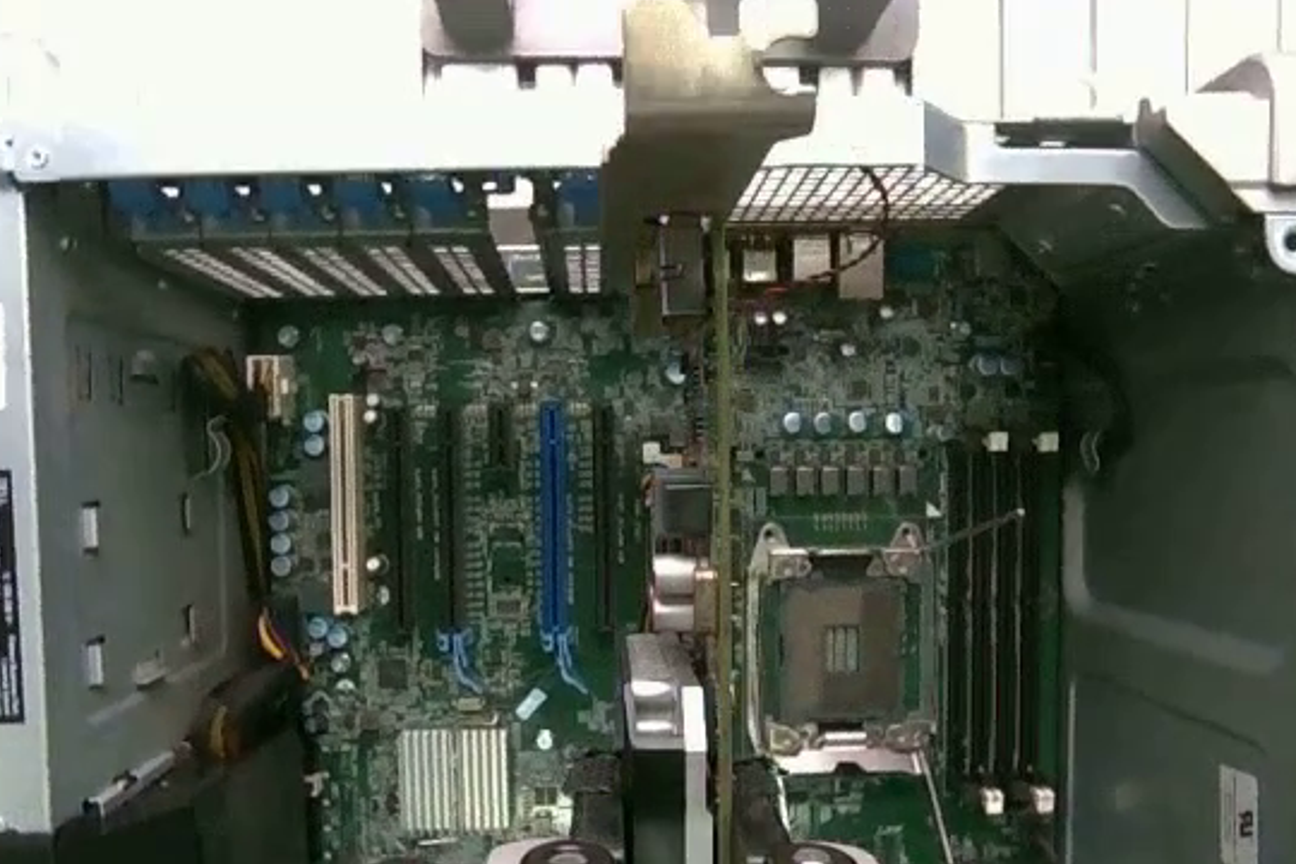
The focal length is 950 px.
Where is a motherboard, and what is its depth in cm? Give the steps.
Position in the image: (490, 464)
Endpoints: (296, 613), (1058, 537)
Apparent size = √((1058 - 296)² + (613 - 537)²) = 766 px
Physical size ≈ 31.0 cm
Distance = focal length · physical size / apparent size = 950 · 31.0 / 766 = 38.4 cm
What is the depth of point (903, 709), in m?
0.385
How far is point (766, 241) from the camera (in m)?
0.363
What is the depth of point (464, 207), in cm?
26.9
